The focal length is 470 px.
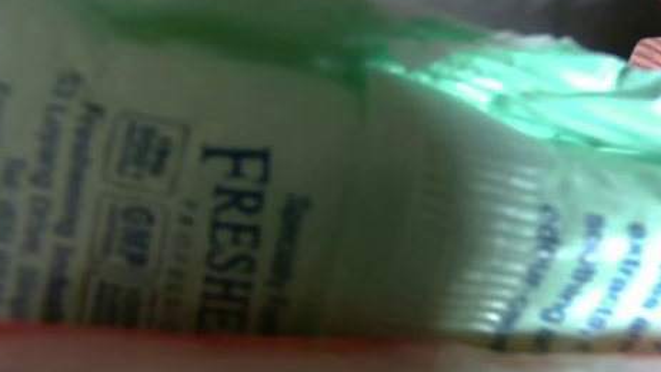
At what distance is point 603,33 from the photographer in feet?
0.43

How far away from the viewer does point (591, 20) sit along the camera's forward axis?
13.3 cm

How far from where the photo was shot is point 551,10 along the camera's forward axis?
13.7cm

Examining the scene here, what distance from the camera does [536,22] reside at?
0.454 feet

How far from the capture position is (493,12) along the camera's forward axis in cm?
14.0
